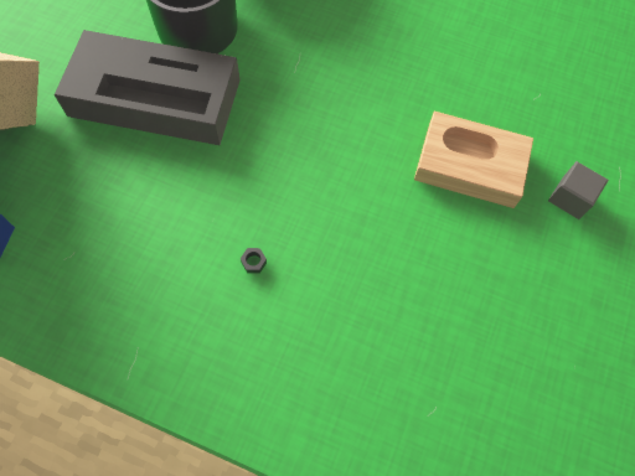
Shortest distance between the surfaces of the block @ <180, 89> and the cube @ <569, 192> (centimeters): 20.4
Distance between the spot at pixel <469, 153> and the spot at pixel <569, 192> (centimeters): 6.3
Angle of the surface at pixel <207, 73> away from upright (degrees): 90
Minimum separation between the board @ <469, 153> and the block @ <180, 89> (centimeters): 12.2
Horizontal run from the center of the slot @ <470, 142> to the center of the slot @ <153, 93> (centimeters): 19.3
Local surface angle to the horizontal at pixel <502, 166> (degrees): 0
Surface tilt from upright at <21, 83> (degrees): 0
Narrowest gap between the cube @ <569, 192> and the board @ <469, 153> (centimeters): 1.9
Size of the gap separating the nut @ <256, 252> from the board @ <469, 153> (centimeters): 10.4
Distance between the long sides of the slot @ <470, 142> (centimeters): 1.8
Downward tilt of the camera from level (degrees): 67
